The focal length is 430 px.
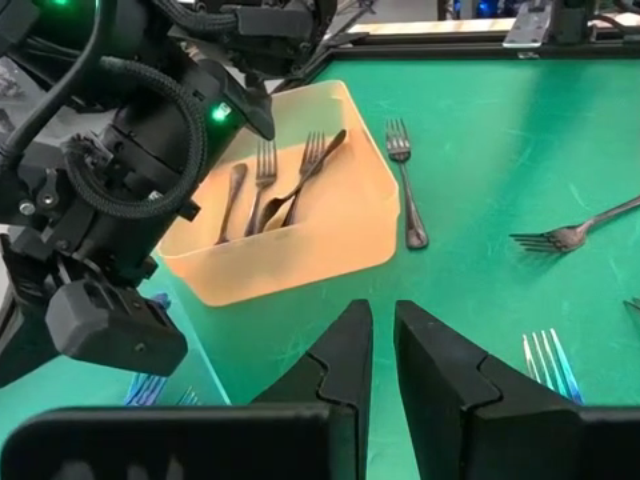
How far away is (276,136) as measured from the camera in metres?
0.51

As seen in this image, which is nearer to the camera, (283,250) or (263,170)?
(283,250)

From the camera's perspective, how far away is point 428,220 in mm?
385

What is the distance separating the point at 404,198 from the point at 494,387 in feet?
1.19

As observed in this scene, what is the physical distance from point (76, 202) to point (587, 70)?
595 millimetres

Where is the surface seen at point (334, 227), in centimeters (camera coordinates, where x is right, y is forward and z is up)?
(1.1, 31.3, 0.9)

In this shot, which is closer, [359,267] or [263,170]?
[359,267]

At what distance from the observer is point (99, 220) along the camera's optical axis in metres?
0.21

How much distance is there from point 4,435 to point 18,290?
5.46 inches

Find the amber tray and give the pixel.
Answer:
(310, 219)

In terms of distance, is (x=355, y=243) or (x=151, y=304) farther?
(x=355, y=243)

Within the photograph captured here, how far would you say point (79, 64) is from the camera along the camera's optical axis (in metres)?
0.18

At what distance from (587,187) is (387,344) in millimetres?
239

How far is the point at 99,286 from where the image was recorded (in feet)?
0.62

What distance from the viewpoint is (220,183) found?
49.6 centimetres

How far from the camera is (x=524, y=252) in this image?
0.33 m

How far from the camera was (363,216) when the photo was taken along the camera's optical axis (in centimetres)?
31.1

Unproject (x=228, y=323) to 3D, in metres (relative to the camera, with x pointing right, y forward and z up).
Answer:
(-0.071, 0.343, -0.066)
